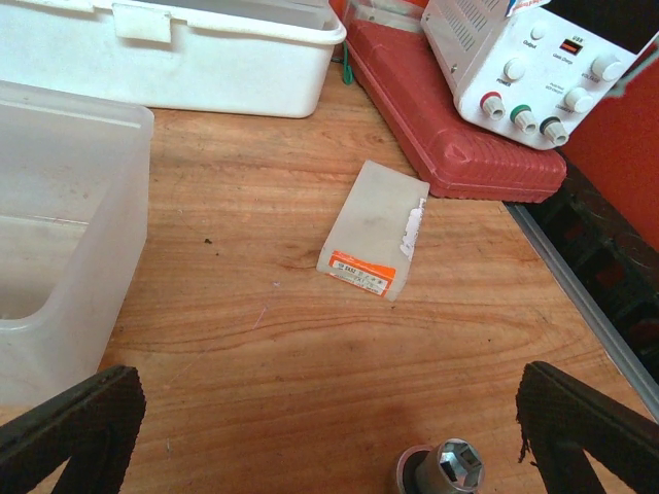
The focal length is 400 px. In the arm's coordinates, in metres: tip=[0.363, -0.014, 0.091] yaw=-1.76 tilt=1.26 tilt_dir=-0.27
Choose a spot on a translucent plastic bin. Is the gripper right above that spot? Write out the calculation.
Translucent plastic bin: at (74, 151)
Going straight down, the gripper lands at: (281, 476)
Error right in the image ≈ -0.113 m
Error up in the image ≈ 0.113 m
Image right, in the arm's axes = (cos(yaw), sin(yaw)) = (cos(-1.76), sin(-1.76)) = (-0.188, -0.982)
Image up, in the arm's axes = (-sin(yaw), cos(yaw)) = (0.982, -0.188)
Move = error right * image right + error up * image up = -0.113 * (-0.188, -0.982) + 0.113 * (0.982, -0.188) = (0.132, 0.090) m
Goal = tip + move = (0.363, -0.014) + (0.132, 0.090) = (0.495, 0.076) m
Length of the move = sqrt(0.132^2 + 0.090^2) = 0.160 m
Lined up (within 0.02 m)? 0.160 >= 0.02, so no
